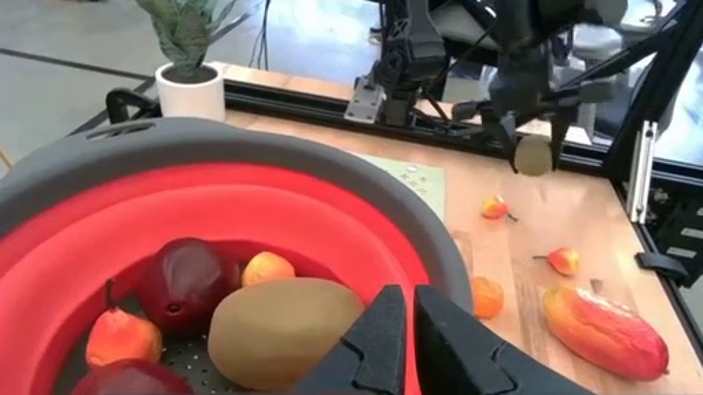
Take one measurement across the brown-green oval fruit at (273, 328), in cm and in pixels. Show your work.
True span: about 5.5 cm
Edges: (228, 377), (319, 279)
Apparent span = sqrt((319 - 228)^2 + (377 - 279)^2) = 134 px
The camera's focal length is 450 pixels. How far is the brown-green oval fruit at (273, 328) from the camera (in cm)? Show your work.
Depth = focal length * true span / apparent span = 450 * 5.5 / 134 = 18.5 cm
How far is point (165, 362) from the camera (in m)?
0.205
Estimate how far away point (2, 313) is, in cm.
17.3
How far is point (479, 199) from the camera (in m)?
0.627
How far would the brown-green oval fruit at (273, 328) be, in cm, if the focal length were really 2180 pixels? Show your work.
Depth = focal length * true span / apparent span = 2180 * 5.5 / 134 = 89.5 cm
